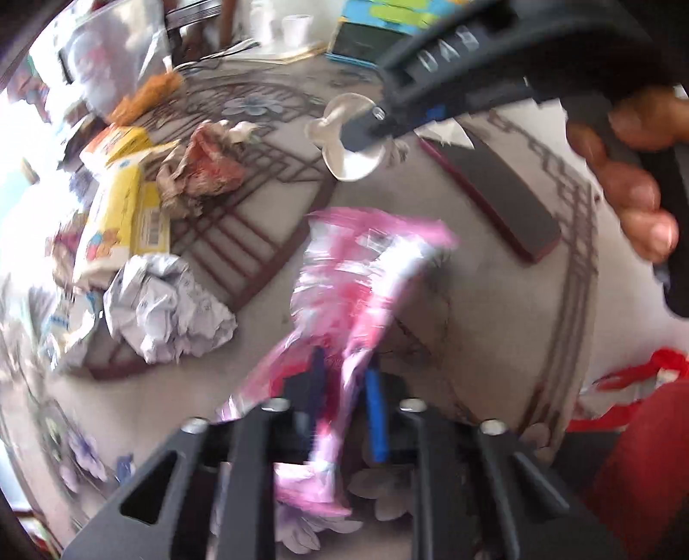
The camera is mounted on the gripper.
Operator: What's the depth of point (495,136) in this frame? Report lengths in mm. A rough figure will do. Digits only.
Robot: 269
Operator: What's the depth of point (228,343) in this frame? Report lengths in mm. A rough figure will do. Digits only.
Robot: 146
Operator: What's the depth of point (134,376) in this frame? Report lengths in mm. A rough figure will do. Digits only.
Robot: 129
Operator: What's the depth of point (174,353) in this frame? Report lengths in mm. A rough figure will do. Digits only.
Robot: 114
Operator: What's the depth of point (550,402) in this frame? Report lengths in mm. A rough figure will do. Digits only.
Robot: 140
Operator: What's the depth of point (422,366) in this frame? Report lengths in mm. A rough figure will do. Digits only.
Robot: 149
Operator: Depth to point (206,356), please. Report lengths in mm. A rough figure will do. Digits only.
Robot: 141
